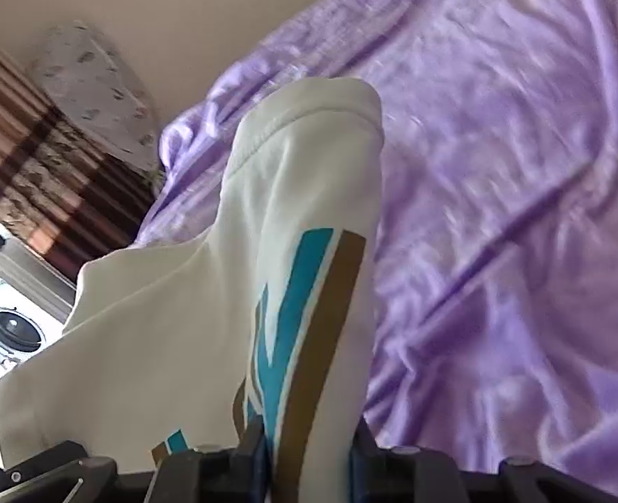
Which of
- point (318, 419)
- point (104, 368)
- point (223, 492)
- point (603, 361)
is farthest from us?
point (603, 361)

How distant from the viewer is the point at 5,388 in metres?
0.226

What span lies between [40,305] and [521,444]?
7.148ft

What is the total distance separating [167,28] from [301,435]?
209.4 centimetres

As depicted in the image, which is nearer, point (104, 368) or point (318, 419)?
point (318, 419)

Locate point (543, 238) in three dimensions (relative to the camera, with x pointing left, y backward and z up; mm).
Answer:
(-163, -339, 12)

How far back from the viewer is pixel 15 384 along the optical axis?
0.735 feet

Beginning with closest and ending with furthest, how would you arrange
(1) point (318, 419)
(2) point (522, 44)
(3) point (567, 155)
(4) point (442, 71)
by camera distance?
(1) point (318, 419) < (3) point (567, 155) < (2) point (522, 44) < (4) point (442, 71)

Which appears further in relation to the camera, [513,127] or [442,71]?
[442,71]

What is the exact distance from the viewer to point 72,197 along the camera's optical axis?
67.78 inches

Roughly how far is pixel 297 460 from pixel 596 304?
246 mm

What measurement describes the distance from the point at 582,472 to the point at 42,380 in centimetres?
26.2

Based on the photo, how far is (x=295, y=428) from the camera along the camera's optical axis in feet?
0.348

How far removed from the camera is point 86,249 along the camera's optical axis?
1.730 m

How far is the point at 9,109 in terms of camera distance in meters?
1.720

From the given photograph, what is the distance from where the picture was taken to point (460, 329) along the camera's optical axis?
1.086 feet

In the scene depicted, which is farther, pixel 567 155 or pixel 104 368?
pixel 567 155

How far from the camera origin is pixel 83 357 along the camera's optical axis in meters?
0.215

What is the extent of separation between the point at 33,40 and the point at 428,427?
2243 mm

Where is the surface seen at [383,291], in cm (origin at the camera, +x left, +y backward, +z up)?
(-6.0, -41.9, -3.2)

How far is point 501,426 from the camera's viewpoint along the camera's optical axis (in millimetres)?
264

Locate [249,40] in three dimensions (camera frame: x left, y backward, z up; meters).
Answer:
(0.230, -1.919, 0.826)

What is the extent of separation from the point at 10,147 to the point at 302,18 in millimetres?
1156
